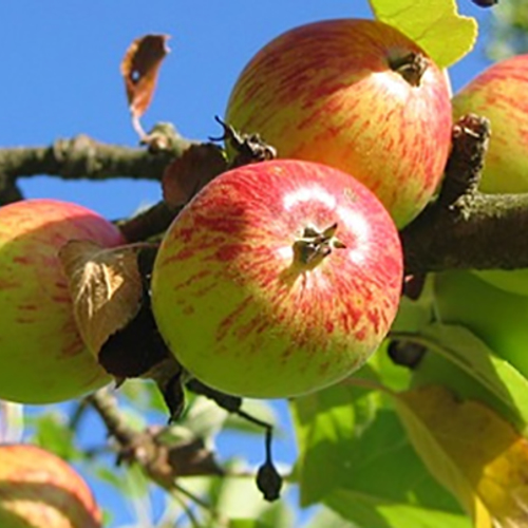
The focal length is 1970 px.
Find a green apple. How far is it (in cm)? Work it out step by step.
Location: (352, 108)
Edges: (252, 59), (447, 154)
Apparent span = √((447 − 252)² + (154 − 59)²) = 217 px
Actual span ≈ 6.6 cm
Distance from the camera = focal length × actual span / apparent span = 1970 × 6.6 / 217 = 59.9 cm
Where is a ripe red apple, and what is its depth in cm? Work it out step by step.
Location: (277, 280)
Edges: (165, 339), (389, 219)
Apparent span = √((389 − 165)² + (339 − 219)²) = 254 px
Actual span ≈ 7.0 cm
Distance from the camera = focal length × actual span / apparent span = 1970 × 7.0 / 254 = 54.3 cm
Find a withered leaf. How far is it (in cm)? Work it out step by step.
Location: (101, 288)
Edges: (95, 243), (97, 355)
Apparent span = √((97 − 95)² + (355 − 243)²) = 112 px
Actual span ≈ 3.3 cm
Distance from the camera = focal length × actual span / apparent span = 1970 × 3.3 / 112 = 58.0 cm
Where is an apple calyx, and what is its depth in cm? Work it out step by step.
Location: (316, 245)
Edges: (294, 258), (336, 230)
Apparent span = √((336 − 294)² + (258 − 230)²) = 50 px
Actual span ≈ 1.4 cm
Distance from the camera = focal length × actual span / apparent span = 1970 × 1.4 / 50 = 55.2 cm
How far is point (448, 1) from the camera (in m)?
0.640
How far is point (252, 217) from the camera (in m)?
0.543
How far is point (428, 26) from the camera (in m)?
0.642
